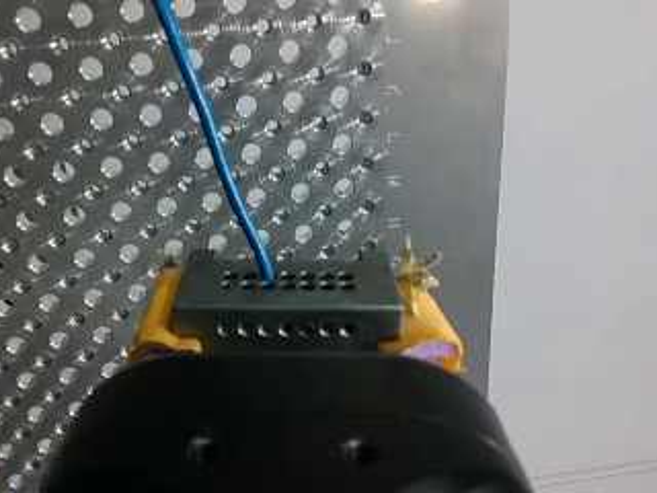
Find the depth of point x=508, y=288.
1131 millimetres
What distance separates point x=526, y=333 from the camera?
1179 millimetres
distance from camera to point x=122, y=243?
301 millimetres
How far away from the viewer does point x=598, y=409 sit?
1271 millimetres
